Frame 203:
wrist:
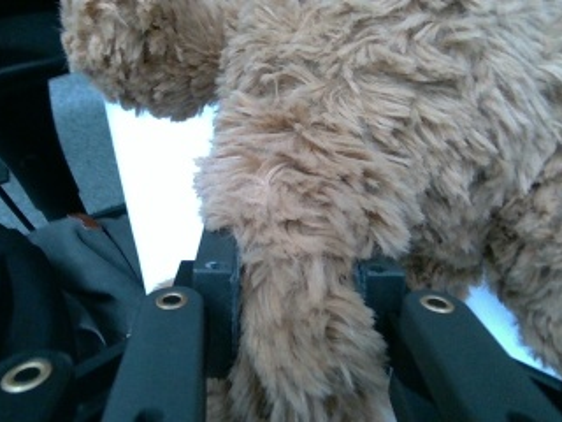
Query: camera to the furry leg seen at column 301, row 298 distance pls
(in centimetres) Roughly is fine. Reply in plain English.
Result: The camera sees the furry leg seen at column 301, row 298 at a depth of 8 cm.
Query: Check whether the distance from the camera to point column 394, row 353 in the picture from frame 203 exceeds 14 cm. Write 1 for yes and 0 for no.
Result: 0
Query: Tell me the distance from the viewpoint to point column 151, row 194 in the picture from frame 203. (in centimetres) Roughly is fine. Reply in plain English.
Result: The z-distance from the camera to point column 151, row 194 in the picture from frame 203 is 29 cm.
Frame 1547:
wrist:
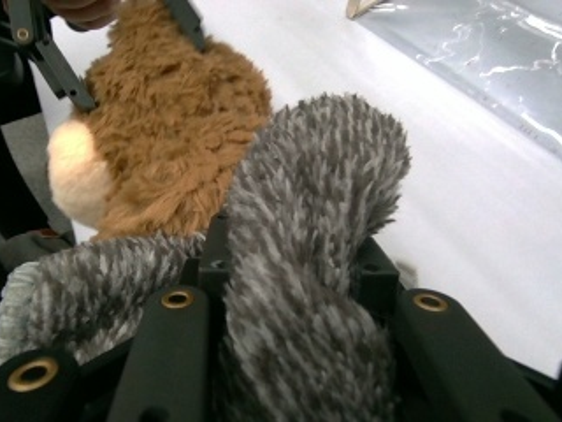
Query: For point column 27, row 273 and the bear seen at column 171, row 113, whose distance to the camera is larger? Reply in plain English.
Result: Comparing how far point column 27, row 273 and the bear seen at column 171, row 113 are from the camera, the farther is the bear seen at column 171, row 113.
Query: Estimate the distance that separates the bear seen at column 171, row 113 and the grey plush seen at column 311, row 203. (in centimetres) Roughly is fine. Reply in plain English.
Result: Measured in 3D, the distance from the bear seen at column 171, row 113 to the grey plush seen at column 311, row 203 is 11 cm.
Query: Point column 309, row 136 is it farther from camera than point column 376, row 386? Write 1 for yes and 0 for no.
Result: 1
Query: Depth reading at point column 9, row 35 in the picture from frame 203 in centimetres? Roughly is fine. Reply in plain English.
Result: The camera sees point column 9, row 35 in the picture from frame 203 at a depth of 34 cm.
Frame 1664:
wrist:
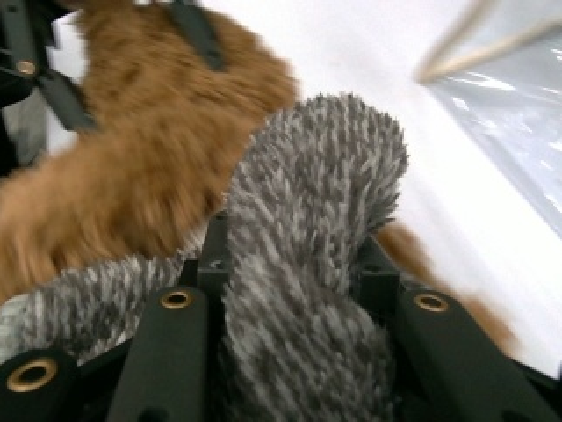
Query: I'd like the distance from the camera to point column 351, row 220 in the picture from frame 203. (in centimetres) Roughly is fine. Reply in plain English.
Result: From the lens, point column 351, row 220 in the picture from frame 203 is about 9 cm away.
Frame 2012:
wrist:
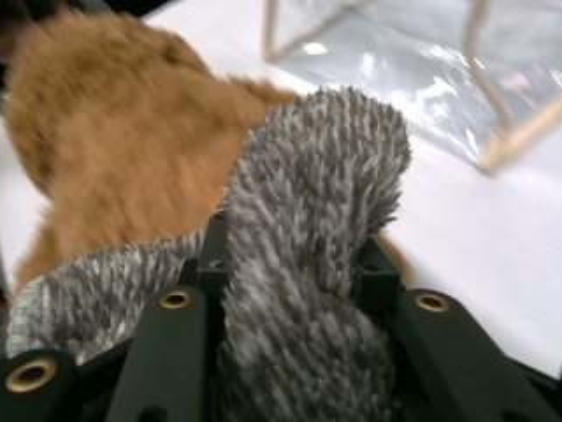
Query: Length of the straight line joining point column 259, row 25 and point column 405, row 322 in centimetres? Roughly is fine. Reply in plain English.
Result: Measured point to point, point column 259, row 25 and point column 405, row 322 are 46 cm apart.
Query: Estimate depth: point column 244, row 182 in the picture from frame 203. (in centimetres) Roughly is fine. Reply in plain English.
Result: Along the camera's viewing axis, point column 244, row 182 in the picture from frame 203 is 9 cm out.
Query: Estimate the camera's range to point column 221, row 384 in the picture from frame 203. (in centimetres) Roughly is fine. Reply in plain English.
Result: The estimated depth of point column 221, row 384 in the picture from frame 203 from the camera is 8 cm.
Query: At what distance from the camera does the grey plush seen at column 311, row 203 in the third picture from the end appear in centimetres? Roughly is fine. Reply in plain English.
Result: In camera coordinates, the grey plush seen at column 311, row 203 in the third picture from the end has a depth of 8 cm.
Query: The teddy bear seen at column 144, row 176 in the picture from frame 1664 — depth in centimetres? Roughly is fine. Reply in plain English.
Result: The teddy bear seen at column 144, row 176 in the picture from frame 1664 lies at roughly 14 cm from the camera.
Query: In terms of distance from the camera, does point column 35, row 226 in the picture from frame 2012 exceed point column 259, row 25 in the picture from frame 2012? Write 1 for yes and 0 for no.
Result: 0
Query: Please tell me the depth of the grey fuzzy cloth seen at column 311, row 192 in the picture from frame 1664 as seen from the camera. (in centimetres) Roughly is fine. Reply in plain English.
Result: Measured from the camera, the grey fuzzy cloth seen at column 311, row 192 in the picture from frame 1664 is 9 cm away.
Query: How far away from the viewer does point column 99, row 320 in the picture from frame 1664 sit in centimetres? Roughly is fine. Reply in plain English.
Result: Looking through the camera, point column 99, row 320 in the picture from frame 1664 is about 9 cm away.
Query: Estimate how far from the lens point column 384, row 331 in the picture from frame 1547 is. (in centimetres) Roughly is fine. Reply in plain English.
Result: The range from the camera to point column 384, row 331 in the picture from frame 1547 is 7 cm.
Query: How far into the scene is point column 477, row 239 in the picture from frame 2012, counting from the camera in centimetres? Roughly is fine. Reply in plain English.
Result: The z-distance from the camera to point column 477, row 239 in the picture from frame 2012 is 22 cm.
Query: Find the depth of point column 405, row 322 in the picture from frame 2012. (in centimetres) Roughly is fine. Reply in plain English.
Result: By my estimate, point column 405, row 322 in the picture from frame 2012 is 7 cm from the camera.
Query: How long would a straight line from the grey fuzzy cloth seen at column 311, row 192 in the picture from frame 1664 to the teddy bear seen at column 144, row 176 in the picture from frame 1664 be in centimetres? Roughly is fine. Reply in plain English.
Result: Measured point to point, the grey fuzzy cloth seen at column 311, row 192 in the picture from frame 1664 and the teddy bear seen at column 144, row 176 in the picture from frame 1664 are 8 cm apart.
